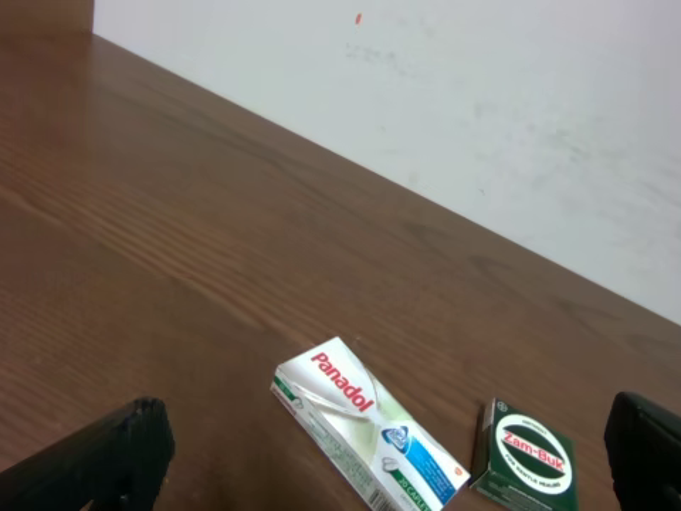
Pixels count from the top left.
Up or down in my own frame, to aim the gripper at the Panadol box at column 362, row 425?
down
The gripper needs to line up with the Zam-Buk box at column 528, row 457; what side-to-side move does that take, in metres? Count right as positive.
0.097
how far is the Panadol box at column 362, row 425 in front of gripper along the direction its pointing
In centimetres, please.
12.1
